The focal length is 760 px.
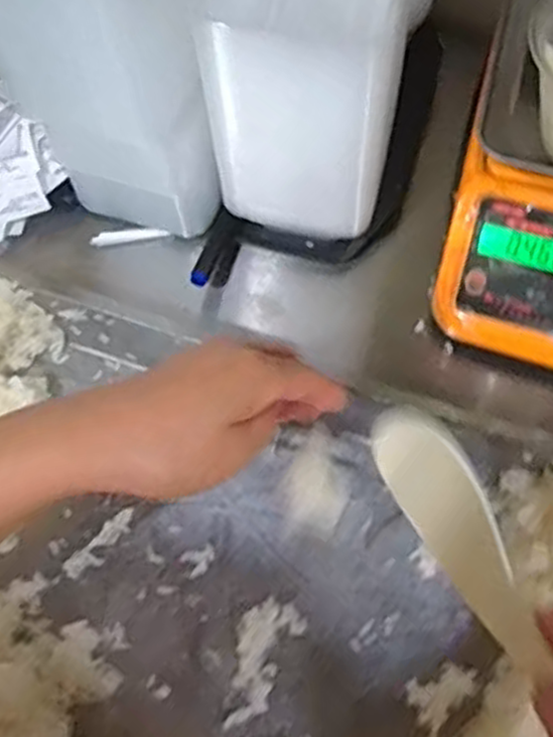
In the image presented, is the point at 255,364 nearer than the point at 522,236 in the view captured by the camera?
Yes

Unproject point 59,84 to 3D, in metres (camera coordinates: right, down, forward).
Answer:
(-0.139, -0.182, 0.467)

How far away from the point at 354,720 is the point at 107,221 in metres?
0.41

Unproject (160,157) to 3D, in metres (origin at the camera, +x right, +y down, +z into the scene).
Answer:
(-0.083, -0.153, 0.531)

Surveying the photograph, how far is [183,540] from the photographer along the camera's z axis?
0.55 metres

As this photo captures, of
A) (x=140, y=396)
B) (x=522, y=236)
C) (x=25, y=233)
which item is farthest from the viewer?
(x=25, y=233)

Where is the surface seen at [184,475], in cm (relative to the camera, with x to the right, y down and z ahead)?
(-4.0, 4.3, 36.1)

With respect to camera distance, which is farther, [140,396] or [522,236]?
[522,236]

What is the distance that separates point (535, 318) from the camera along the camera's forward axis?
1.761ft

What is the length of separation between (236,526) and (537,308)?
0.26 metres

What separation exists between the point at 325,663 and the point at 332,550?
64mm

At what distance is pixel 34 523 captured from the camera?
1.799ft

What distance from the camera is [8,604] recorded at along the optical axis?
0.53 m

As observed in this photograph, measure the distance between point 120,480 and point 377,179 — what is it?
318mm

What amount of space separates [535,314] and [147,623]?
1.075ft

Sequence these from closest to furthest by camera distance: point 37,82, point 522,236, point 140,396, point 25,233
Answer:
point 140,396 < point 37,82 < point 522,236 < point 25,233

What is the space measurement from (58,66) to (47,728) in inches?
14.79

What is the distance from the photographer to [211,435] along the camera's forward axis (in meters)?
0.36

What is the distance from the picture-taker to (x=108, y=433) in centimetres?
35.0

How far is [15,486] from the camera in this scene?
0.34 metres

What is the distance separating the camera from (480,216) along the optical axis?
0.52 m

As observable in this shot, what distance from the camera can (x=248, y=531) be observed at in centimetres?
54.6
